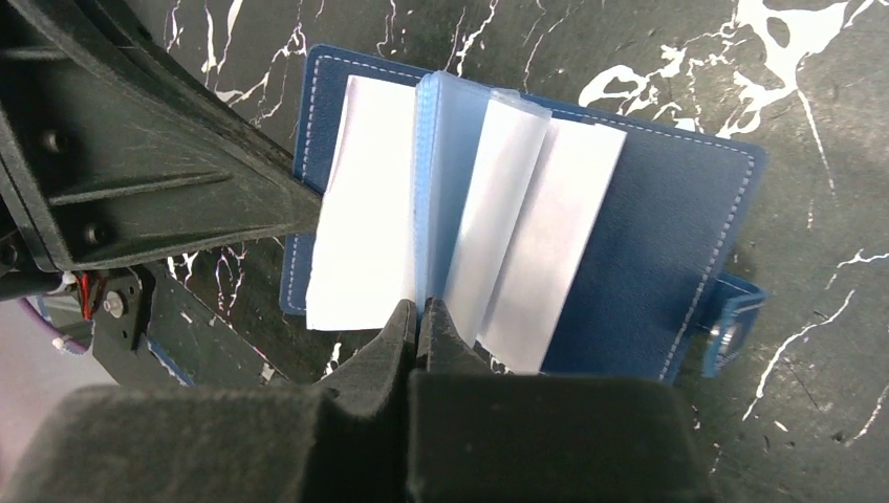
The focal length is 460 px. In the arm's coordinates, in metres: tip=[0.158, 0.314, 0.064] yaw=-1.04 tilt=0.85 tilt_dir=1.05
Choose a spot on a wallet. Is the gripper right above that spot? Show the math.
Wallet: pixel (652, 293)
Spot straight below the gripper: (484, 280)
Error right in the image: about 0.067 m
Error up in the image: about 0.007 m (as if seen from straight overhead; perspective puts the point's pixel below the landing spot)
Image right, in the arm's axes = (cos(yaw), sin(yaw)) = (cos(-1.04), sin(-1.04)) = (0.506, -0.862)
Image up, in the arm's axes = (-sin(yaw), cos(yaw)) = (0.862, 0.506)
Move = error right * image right + error up * image up = 0.067 * (0.506, -0.862) + 0.007 * (0.862, 0.506) = (0.040, -0.054) m
New position = tip + move = (0.158, 0.314) + (0.040, -0.054) = (0.198, 0.260) m
Distance to move = sqrt(0.040^2 + (-0.054)^2) = 0.067 m
Lined up (within 0.02 m)? 0.067 >= 0.02, so no
